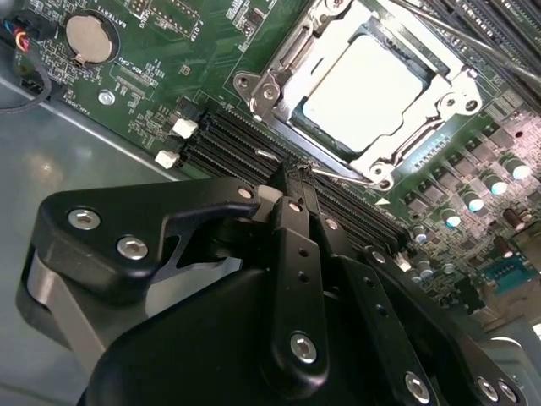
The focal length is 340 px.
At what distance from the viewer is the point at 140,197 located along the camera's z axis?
3.37 inches

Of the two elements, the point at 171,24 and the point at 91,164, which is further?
the point at 91,164

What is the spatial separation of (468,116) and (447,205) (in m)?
0.05

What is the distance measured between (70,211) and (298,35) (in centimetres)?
11.4

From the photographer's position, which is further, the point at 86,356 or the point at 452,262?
the point at 452,262

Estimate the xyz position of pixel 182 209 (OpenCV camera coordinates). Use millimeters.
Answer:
(-23, 2, 89)

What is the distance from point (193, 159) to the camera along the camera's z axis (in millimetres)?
181

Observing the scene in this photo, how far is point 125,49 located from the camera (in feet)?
0.50

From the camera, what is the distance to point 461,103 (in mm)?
155

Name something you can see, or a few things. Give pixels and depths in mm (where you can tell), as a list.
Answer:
- pale silvery square cpu (364, 83): 148 mm
- silver-grey windowed cpu cover (292, 59): 146 mm
- green motherboard (161, 59): 155 mm
- thin silver wire lever (337, 173)

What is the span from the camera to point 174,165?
175 millimetres

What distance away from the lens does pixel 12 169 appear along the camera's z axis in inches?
7.09

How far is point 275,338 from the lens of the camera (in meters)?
0.06

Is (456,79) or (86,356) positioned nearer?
(86,356)

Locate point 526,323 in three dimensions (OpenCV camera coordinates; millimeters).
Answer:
(153, 72, 197)

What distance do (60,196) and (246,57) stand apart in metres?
0.11

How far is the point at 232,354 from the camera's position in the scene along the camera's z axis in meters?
0.06
